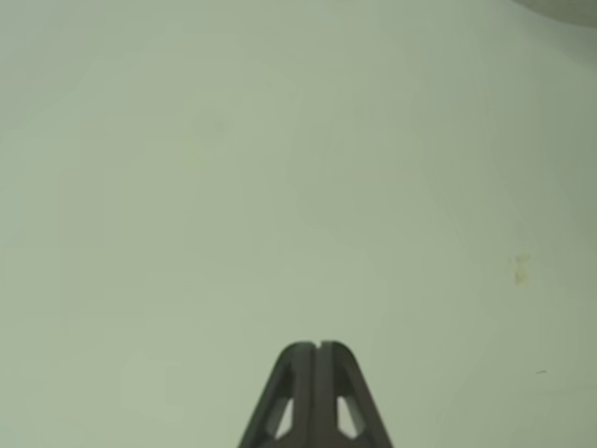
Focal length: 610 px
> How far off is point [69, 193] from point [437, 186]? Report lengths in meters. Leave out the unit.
0.329
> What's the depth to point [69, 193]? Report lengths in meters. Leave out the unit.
0.548
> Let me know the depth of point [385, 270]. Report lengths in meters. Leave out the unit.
0.599
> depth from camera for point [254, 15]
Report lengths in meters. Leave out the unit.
0.520
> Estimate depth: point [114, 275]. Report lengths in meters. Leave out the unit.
0.574
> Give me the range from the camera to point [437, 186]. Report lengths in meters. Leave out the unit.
0.577
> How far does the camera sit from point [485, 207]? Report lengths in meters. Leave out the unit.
0.588
